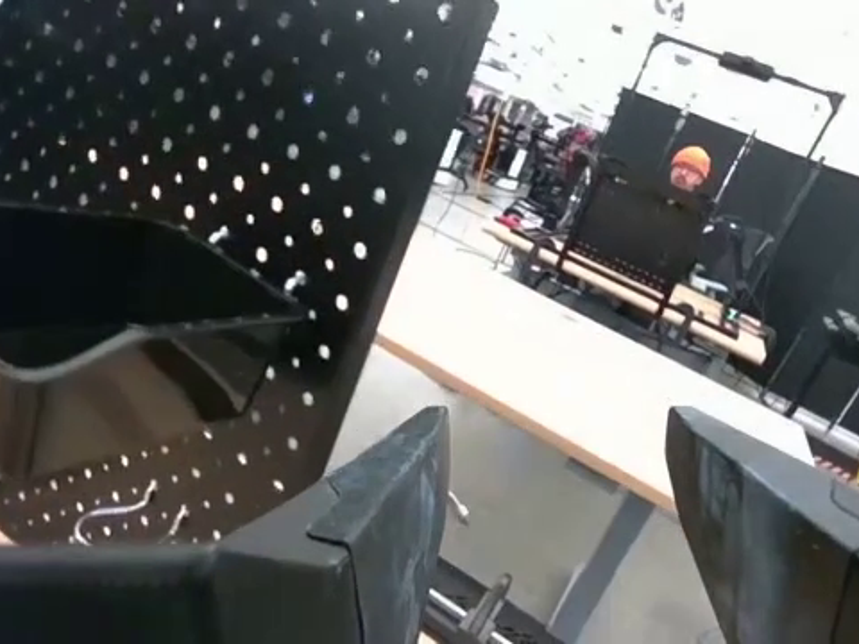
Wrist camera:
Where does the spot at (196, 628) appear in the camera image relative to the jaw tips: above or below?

below

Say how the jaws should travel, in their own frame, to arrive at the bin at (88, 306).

left by 190 millimetres, down by 24 millimetres and forward by 139 millimetres

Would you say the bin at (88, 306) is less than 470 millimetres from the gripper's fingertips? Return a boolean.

true

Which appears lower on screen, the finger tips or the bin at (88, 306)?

the finger tips

